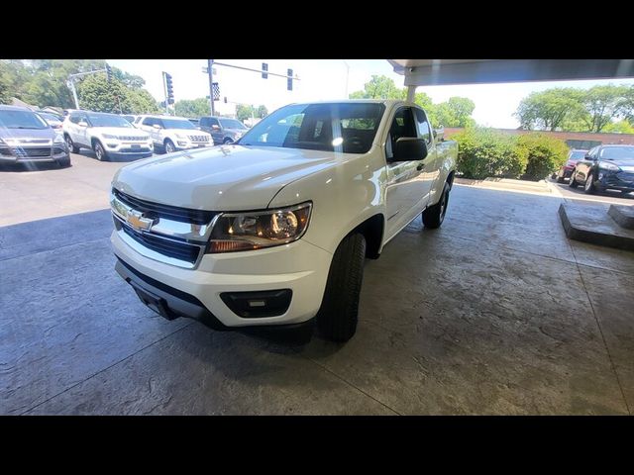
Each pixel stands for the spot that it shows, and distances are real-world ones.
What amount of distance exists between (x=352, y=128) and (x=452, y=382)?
6.79 feet

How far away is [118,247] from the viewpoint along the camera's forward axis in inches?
73.3

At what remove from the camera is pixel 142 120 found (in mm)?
12430

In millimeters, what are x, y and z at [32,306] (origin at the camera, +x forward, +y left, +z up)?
(2518, 2386, -577)

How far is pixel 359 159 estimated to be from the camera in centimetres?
202

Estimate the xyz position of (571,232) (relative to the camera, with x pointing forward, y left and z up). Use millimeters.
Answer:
(4773, -4037, 87)

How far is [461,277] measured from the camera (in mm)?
3303

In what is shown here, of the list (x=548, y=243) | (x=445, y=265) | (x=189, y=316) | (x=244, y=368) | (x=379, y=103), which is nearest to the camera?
(x=189, y=316)

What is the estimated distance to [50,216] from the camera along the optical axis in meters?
4.75

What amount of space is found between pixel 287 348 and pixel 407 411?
0.88 metres

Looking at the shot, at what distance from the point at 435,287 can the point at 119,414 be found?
273 centimetres

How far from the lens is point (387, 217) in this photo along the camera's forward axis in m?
2.52

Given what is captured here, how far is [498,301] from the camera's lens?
9.37ft

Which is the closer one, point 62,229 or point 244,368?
point 244,368

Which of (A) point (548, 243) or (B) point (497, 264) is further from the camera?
(A) point (548, 243)

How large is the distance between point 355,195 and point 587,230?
4761 mm

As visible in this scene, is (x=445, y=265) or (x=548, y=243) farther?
(x=548, y=243)

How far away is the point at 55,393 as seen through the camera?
1.73 metres

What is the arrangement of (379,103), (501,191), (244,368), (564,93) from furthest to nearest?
1. (564,93)
2. (501,191)
3. (379,103)
4. (244,368)

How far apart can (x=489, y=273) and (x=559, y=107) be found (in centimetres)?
5742

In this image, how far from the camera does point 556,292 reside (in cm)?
307

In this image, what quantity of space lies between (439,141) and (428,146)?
1.13 metres

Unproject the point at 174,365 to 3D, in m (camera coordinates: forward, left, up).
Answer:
(1.96, 0.93, -0.84)
